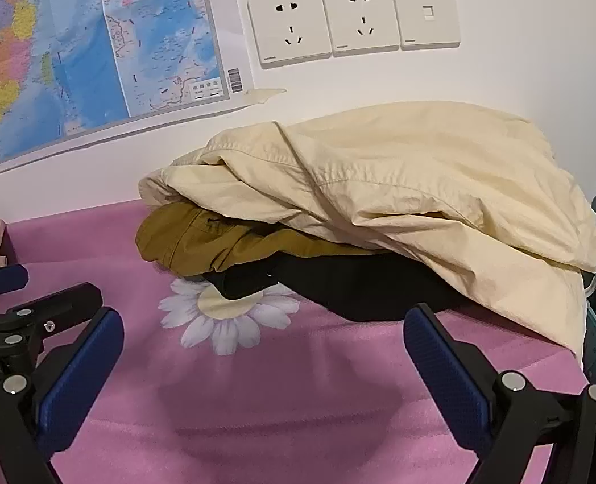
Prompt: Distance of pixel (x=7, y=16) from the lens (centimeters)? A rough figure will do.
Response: 30

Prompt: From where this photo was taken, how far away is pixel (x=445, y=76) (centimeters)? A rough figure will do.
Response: 38

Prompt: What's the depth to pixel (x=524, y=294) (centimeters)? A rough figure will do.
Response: 20

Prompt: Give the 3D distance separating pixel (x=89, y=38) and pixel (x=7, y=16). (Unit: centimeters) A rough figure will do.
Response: 16

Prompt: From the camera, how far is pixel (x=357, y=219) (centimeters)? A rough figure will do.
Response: 24

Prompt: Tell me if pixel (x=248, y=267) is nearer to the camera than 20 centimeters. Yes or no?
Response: no

